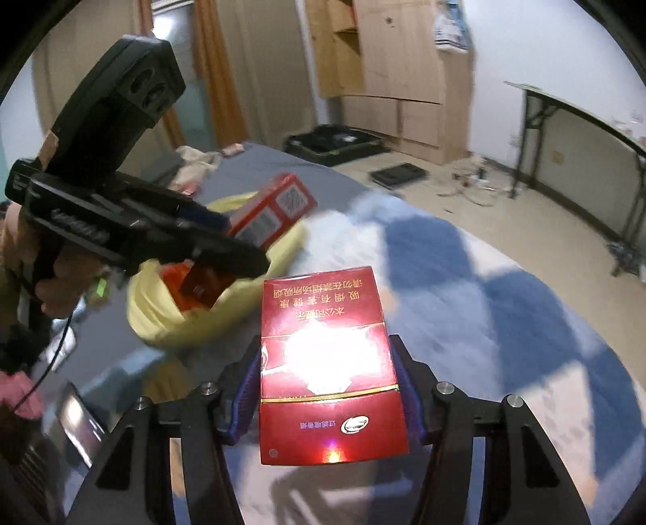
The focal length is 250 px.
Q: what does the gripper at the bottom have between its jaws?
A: it's holding a shiny red box with gold lettering.
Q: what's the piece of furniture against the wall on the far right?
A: a table with dark legs
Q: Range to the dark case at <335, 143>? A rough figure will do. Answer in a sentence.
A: It's 1.7 m away.
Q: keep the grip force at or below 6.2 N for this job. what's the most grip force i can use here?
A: the grip force can go up to 6.2 N.
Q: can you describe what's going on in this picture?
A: two hand-held grippers are being used over a bed with a blue and white checked cover, each with a boxed item, near a yellow basin in a room with wooden cabinets.
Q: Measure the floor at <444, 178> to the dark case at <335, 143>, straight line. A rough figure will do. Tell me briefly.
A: Somewhere around 0.8 m.
